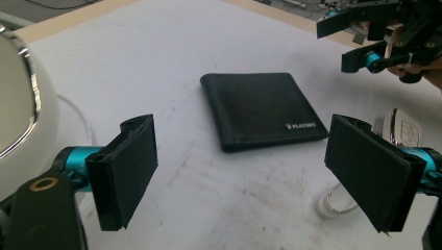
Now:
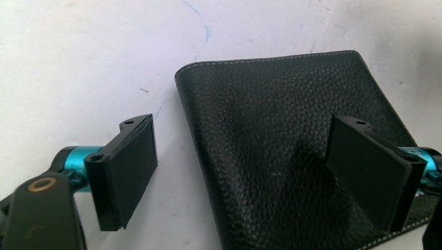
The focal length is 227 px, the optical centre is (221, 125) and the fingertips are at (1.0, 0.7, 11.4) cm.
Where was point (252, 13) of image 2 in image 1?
[239, 58]
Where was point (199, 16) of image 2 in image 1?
[211, 59]
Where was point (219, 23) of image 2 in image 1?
[221, 62]
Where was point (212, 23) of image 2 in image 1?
[218, 62]
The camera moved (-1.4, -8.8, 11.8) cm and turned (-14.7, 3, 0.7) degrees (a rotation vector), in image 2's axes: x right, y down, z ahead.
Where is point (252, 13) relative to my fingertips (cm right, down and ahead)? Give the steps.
Same point in image 1: (239, 58)
Lens distortion: small
Corrected for the turn = (239, 58) rotated by (14.7, -3, -0.7) degrees = (227, -12)
Disparity in x = 227 - 252 = -25 px
Pixels from centre = 227 - 221 = 6 px
Depth = (focal length · move right - pixels from centre · move ahead) / disparity = (227 · (-1.4) - 6 · 11.8) / (-25) = (-317.8 - 70.8) / (-25) = -388.6 / (-25) = 15.5 cm
Right of the camera = (x - centre x) · depth / focal length = (252 - 221) · 15.5 / 227 = 2.1 cm
Down from the camera = (y - centre y) · depth / focal length = (13 - 125) · 15.5 / 227 = -7.6 cm
From the fingertips = (right, down, depth) - fingertips = (2.1, -7.6, 15.5) - (1.0, 0.7, 11.4) = (1.1, -8.3, 4.1) cm
Would closing now pinch that exact spot? no
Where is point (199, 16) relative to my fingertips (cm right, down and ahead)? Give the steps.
Same point in image 1: (211, 59)
Lens distortion: small
Corrected for the turn = (211, 59) rotated by (14.7, -3, -0.7) degrees = (196, -11)
Disparity in y = -11 - 16 = -27 px
Pixels from centre = -11 - 125 = -136 px
Depth = (focal length · move down - pixels from centre · move ahead) / disparity = (227 · (-8.8) - (-136) · 11.8) / (-27) = (-1997.6 - (-1604.8)) / (-27) = -392.8 / (-27) = 14.5 cm
Right of the camera = (x - centre x) · depth / focal length = (199 - 221) · 14.5 / 227 = -1.4 cm
Down from the camera = (y - centre y) · depth / focal length = (16 - 125) · 14.5 / 227 = -7.0 cm
From the fingertips = (right, down, depth) - fingertips = (-1.4, -7.0, 14.5) - (1.0, 0.7, 11.4) = (-2.4, -7.7, 3.1) cm
Would closing now pinch that exact spot? no
